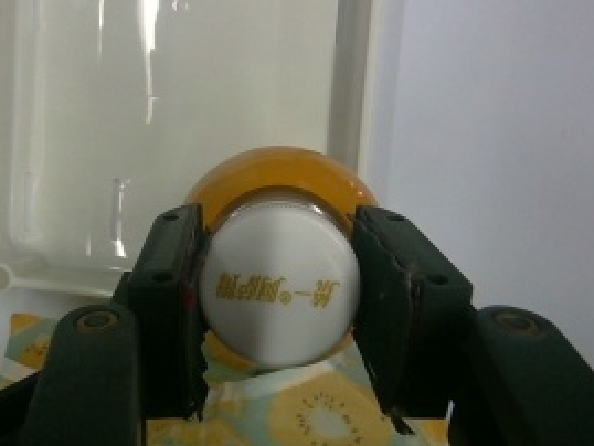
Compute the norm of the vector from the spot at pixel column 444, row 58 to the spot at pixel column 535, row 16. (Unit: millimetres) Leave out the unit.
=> 48
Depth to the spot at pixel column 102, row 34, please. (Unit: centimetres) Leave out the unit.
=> 26.1
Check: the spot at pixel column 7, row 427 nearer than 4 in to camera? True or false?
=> true
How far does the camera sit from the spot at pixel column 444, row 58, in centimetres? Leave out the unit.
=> 26.6
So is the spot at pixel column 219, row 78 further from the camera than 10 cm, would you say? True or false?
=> true
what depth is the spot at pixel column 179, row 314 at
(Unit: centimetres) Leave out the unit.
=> 7.5
